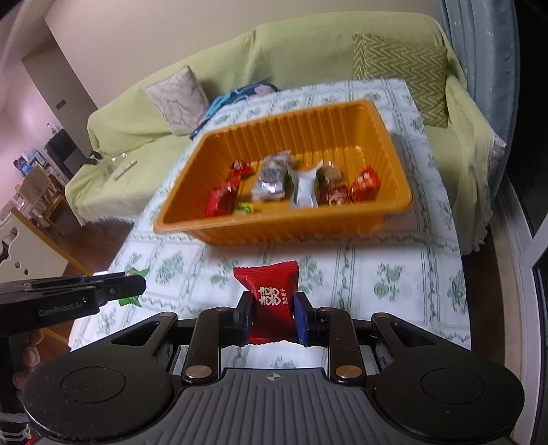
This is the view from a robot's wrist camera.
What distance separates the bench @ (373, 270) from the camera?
approx. 9.2 inches
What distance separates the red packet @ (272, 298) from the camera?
approx. 5.0 inches
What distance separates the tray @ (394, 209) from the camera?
approx. 7.6 inches
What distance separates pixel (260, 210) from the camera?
approx. 13.0 inches
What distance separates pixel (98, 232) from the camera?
approx. 82.5 inches
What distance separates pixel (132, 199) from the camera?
approx. 55.1 inches
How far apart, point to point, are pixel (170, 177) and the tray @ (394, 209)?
approx. 16.6 inches
